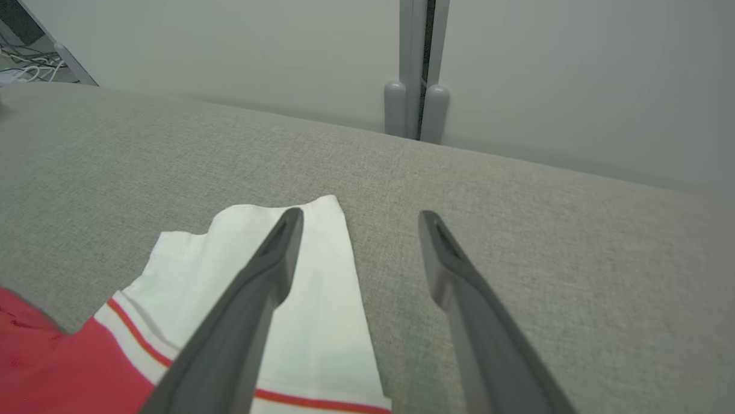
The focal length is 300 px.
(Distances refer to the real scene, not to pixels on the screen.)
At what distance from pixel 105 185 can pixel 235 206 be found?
129mm

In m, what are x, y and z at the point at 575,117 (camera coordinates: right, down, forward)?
(0.306, -0.132, 0.425)

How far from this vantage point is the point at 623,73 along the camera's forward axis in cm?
35.7

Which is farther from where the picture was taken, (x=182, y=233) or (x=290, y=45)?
(x=290, y=45)

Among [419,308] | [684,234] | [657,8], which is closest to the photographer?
[419,308]

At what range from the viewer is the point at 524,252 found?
177mm

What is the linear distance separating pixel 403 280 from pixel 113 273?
18.1 cm

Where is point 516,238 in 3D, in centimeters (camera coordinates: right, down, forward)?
(9.3, 1.9, 18.4)

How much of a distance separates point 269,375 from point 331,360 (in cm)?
3.1

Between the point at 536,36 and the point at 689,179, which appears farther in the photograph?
the point at 689,179

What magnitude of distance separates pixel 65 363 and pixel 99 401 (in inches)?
1.15

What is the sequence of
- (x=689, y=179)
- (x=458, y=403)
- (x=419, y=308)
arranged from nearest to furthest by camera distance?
(x=458, y=403)
(x=419, y=308)
(x=689, y=179)

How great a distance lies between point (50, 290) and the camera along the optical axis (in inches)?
6.90

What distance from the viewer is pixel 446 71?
0.445m

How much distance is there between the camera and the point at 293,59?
0.515 meters

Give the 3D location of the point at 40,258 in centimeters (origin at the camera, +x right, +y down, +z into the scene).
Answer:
(-22.7, 3.6, 19.0)

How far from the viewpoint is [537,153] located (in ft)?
1.641

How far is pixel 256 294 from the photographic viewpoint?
0.073m

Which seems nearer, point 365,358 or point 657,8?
point 365,358

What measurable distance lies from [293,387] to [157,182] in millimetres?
189

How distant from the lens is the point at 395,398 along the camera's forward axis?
136mm

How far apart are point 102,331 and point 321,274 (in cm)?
11.9

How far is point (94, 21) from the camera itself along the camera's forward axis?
24.05 inches
